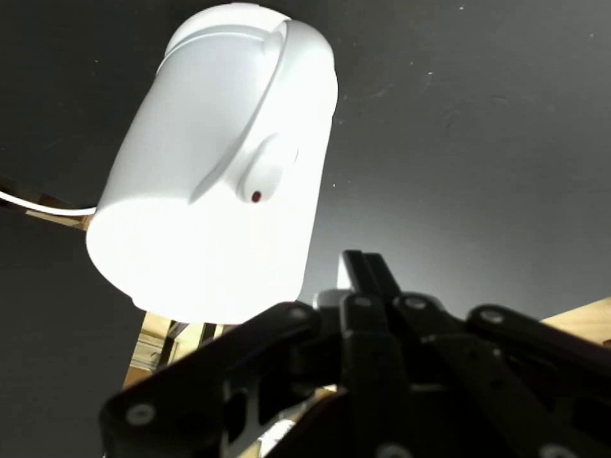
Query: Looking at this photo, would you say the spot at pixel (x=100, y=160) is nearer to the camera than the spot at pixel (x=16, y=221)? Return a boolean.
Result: True
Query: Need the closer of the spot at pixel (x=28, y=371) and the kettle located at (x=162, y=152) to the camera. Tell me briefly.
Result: Pretty sure it's the kettle located at (x=162, y=152).
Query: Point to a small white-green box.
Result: I don't see the small white-green box anywhere in the frame.
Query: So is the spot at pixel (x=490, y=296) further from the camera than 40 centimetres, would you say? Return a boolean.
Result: True
